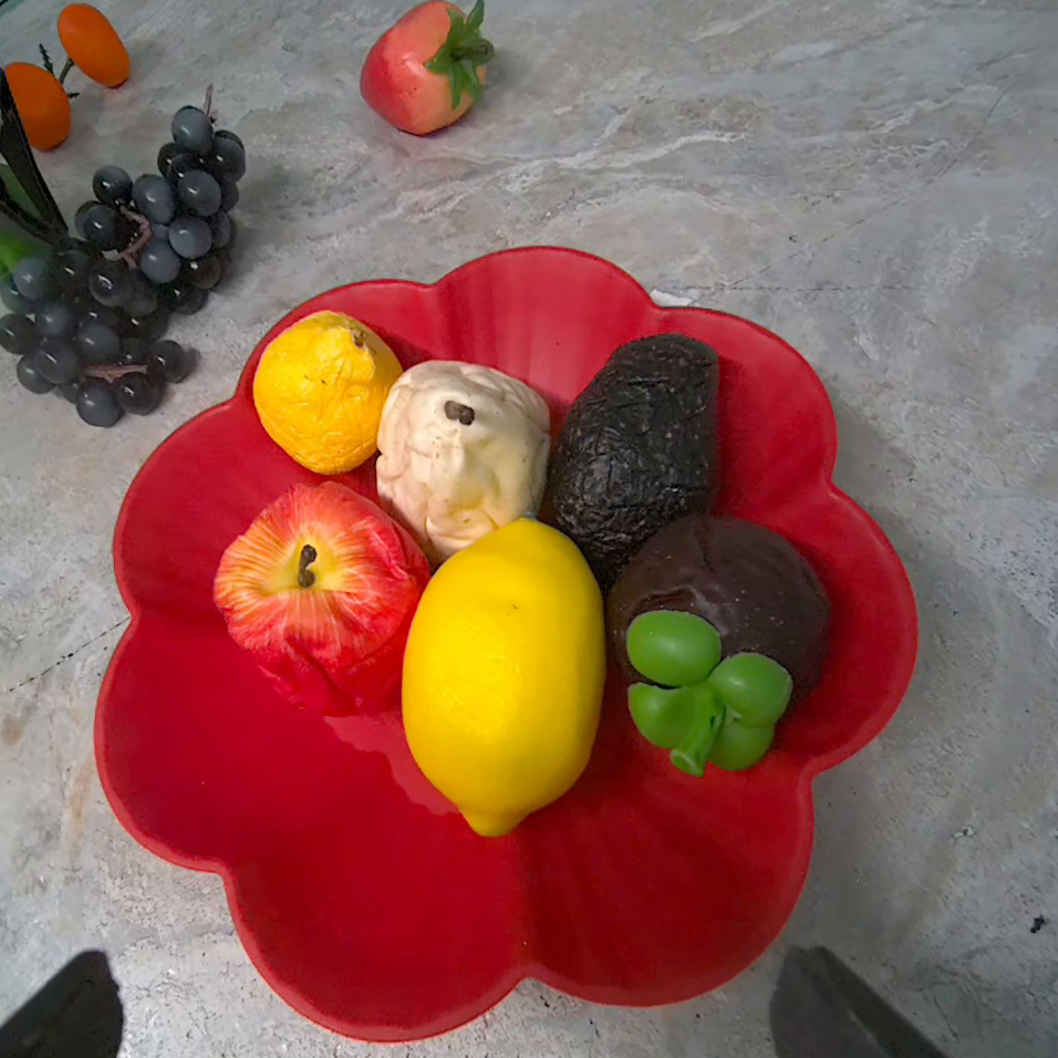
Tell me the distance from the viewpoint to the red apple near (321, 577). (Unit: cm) Roughly 22.9 centimeters.
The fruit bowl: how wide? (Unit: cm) Around 24.6 centimeters across.
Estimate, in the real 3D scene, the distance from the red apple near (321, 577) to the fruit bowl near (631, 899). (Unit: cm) Roughly 12.4 centimeters in a straight line.
